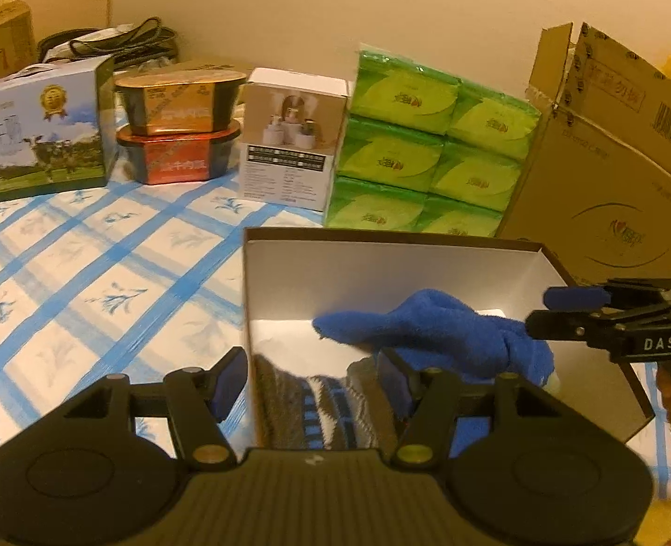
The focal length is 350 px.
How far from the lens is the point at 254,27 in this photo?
2.921 ft

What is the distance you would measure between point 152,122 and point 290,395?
0.428 m

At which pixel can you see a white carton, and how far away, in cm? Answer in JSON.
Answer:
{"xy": [295, 137], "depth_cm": 44.2}

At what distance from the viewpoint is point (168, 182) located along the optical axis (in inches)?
19.62

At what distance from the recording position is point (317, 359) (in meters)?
0.327

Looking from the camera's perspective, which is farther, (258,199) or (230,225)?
(258,199)

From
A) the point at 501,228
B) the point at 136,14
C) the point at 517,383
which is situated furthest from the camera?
the point at 136,14

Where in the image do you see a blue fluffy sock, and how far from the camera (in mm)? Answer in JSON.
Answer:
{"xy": [426, 333], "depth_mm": 275}

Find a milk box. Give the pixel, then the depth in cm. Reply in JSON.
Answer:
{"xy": [38, 128], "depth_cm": 34.6}

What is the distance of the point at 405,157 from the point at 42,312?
1.561 ft

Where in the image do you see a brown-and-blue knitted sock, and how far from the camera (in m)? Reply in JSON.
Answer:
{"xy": [323, 403], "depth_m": 0.257}

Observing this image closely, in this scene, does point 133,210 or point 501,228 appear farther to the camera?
point 501,228

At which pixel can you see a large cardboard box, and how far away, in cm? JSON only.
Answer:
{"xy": [603, 160], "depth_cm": 35.6}

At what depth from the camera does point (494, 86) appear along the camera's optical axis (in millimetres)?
796

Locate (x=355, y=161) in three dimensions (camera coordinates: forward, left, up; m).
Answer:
(0.433, -0.027, 0.143)

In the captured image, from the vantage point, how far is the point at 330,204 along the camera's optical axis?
1.538ft

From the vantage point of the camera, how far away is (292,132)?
0.438m

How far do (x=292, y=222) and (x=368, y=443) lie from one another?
0.325 meters

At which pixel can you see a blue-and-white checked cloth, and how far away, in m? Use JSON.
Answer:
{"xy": [66, 291], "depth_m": 0.306}

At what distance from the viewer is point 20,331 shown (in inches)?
9.88

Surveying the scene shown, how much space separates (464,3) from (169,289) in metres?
0.968

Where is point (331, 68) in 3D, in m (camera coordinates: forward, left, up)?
(0.920, 0.005, 0.613)

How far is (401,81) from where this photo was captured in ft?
1.215
